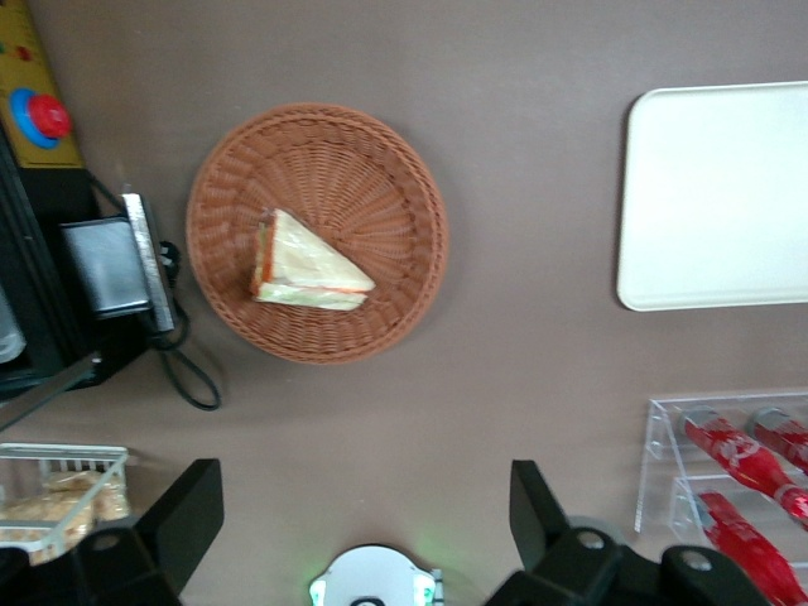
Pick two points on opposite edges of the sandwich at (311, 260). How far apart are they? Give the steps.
Physical size ~ 11.7 cm
Edges: (256, 253), (359, 267)
Size in pixels = sqrt((359 - 256)**2 + (267 - 253)**2) = 104 px
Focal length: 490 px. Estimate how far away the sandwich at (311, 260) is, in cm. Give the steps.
Depth = focal length * physical size / size in pixels = 490 * 11.7 / 104 = 55.1 cm
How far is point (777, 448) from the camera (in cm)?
64.6
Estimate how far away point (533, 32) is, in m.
0.543
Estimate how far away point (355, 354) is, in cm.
59.1
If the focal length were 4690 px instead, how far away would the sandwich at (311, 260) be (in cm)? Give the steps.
Depth = focal length * physical size / size in pixels = 4690 * 11.7 / 104 = 527.6 cm
